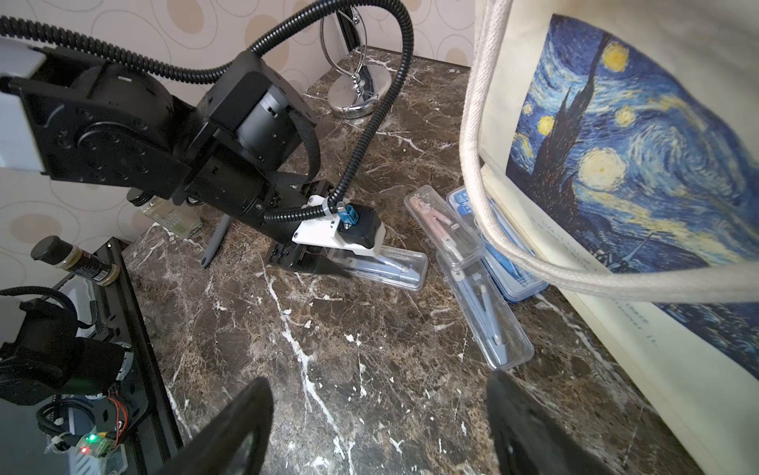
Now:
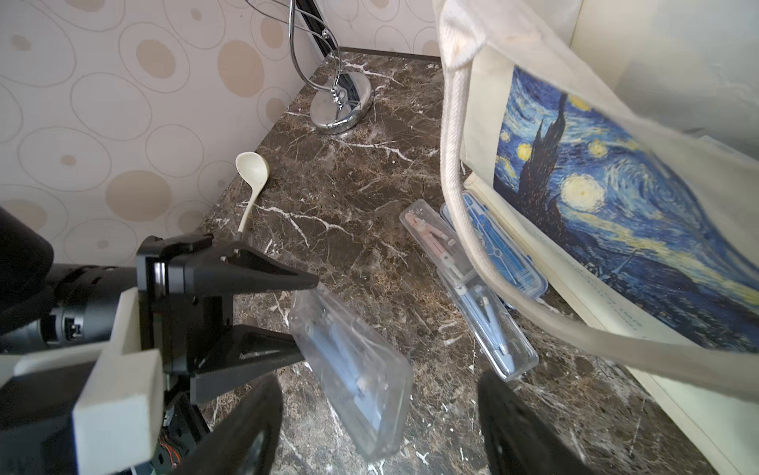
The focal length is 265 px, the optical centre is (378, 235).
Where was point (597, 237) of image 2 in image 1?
[612, 219]
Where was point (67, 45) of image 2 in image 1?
out of view
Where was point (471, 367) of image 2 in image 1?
[460, 355]
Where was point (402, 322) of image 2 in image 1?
[393, 302]
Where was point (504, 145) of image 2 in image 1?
[525, 120]
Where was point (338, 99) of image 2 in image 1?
[357, 86]
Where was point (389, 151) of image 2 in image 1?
[401, 140]
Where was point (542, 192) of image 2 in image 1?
[558, 171]
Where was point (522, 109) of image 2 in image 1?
[550, 77]
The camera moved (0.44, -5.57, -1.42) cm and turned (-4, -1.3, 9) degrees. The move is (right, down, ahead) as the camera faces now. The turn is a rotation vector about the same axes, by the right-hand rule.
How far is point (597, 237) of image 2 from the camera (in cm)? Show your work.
In image 1: (612, 219)
Lens distortion: small
With the camera's turn undone = (612, 219) rotated by (4, 1.3, -9) degrees = (619, 162)
Shift in y = 162 − 237 = -75 px
Pixels from centre = 162 − 235 = -73 px
Depth = (focal length × move down − pixels from centre × move ahead) / shift = (265 × (-5.57) − (-73) × (-1.42)) / (-75) = (-1476.05 − 103.66) / (-75) = -1579.71 / (-75) = 21.1 cm
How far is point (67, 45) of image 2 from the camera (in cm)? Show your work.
In image 1: out of view, so can't triangulate
Estimated depth ≈ 40.9 cm
